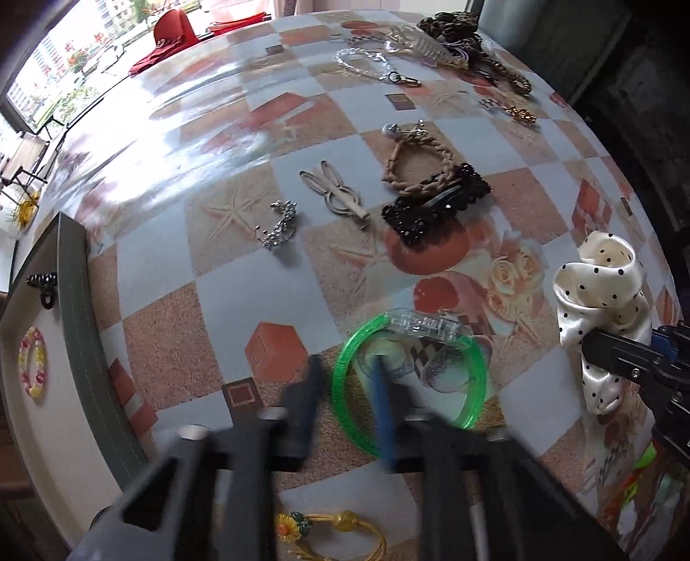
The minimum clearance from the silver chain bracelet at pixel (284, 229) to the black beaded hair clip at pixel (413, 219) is 5.0 cm.
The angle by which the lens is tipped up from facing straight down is 17°.
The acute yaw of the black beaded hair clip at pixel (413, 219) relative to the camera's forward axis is 50°.
